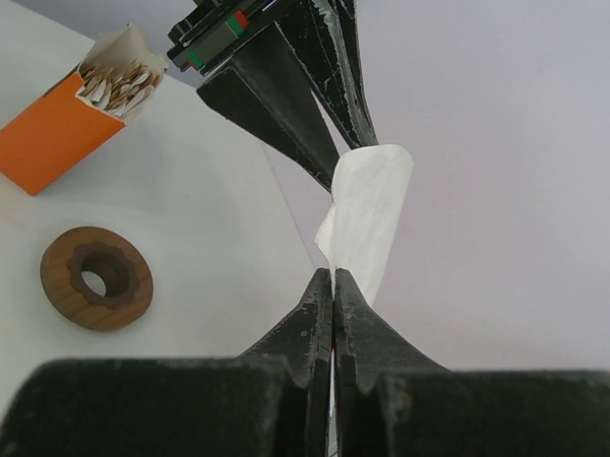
Prompt: I need the actual distance from point (520, 331) to point (433, 138), not the on-screen one. In centimeters, please. No need to be exact. Leave out the unit.
Response: 32

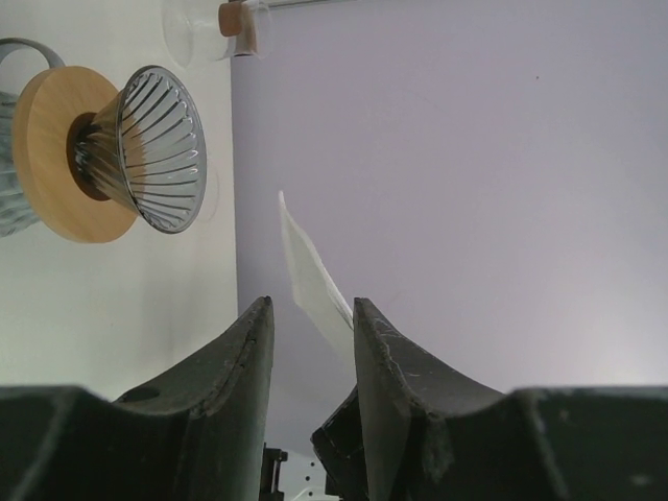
Prompt: I need the actual distance from point (4, 267) to point (128, 217), not the on-screen one. In centimeters, please. No need to be exact. Leave out the unit.
Response: 11

